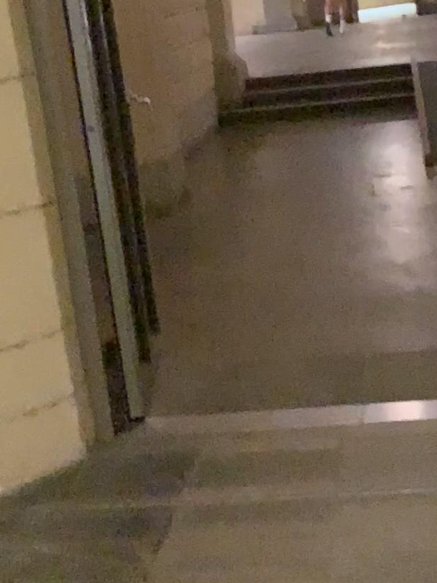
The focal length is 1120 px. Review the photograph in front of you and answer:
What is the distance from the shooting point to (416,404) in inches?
149

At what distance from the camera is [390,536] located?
292 centimetres

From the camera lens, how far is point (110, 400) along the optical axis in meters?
3.83

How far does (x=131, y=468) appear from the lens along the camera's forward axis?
3.57 metres

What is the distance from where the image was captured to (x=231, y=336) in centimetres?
463

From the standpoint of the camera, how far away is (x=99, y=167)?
12.2ft

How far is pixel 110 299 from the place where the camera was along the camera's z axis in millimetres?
3780

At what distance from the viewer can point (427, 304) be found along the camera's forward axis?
4696mm

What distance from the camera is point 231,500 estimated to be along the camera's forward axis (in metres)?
3.26
